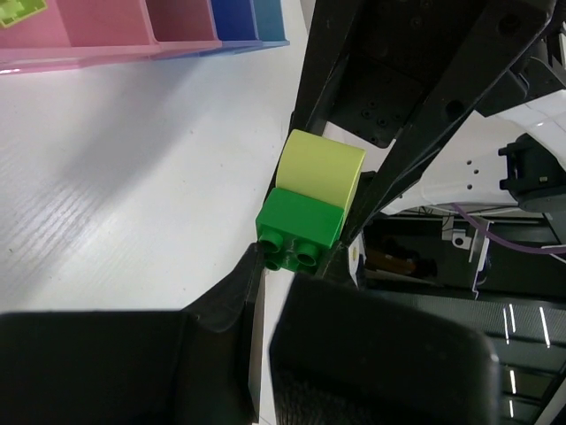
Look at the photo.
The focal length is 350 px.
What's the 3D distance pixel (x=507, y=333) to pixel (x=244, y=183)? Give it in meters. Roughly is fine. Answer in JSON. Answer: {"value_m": 4.38}
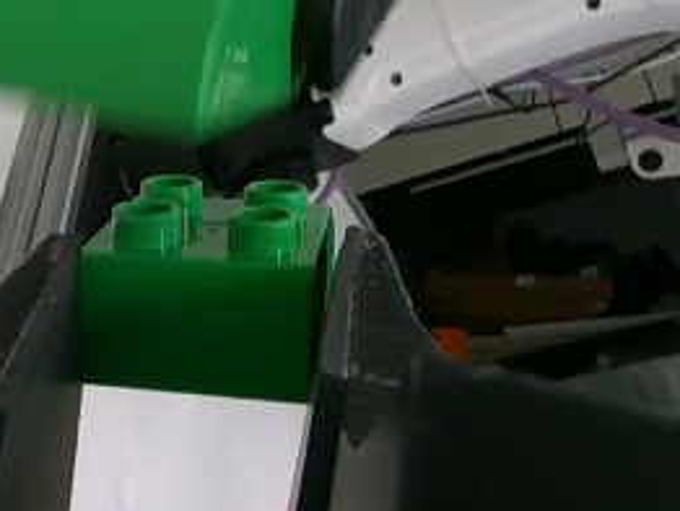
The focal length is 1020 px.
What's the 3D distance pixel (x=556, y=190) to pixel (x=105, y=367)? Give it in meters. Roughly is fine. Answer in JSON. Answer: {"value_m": 3.66}
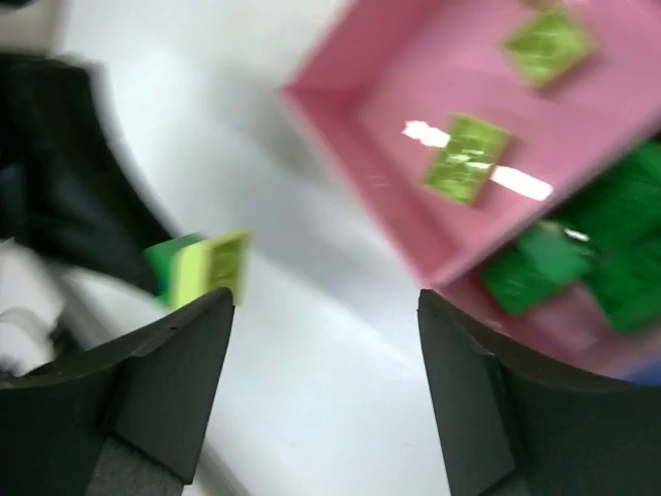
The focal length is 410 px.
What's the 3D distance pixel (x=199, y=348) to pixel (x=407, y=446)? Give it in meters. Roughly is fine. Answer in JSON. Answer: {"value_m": 0.23}
